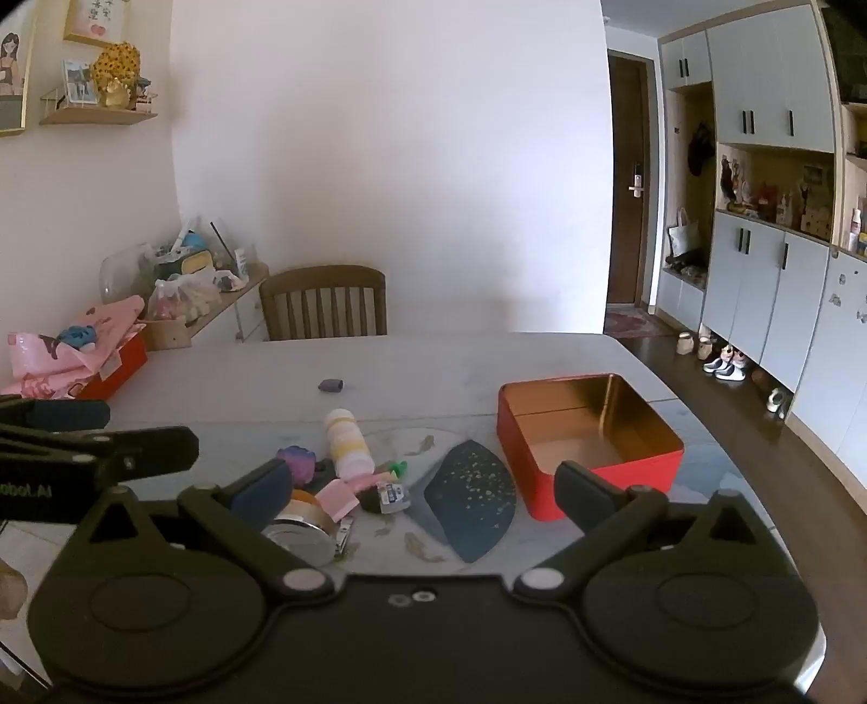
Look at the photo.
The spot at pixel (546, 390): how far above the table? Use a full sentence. Relative to the table, the height of the spot at pixel (546, 390) is 46 mm.
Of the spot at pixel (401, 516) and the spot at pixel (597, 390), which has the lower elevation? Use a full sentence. The one that's lower is the spot at pixel (401, 516).
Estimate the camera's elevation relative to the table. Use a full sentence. The lens's height over the table is 318 mm.
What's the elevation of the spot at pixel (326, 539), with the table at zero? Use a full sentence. Relative to the table, the height of the spot at pixel (326, 539) is 41 mm.
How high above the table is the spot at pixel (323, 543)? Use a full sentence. The spot at pixel (323, 543) is 38 mm above the table.
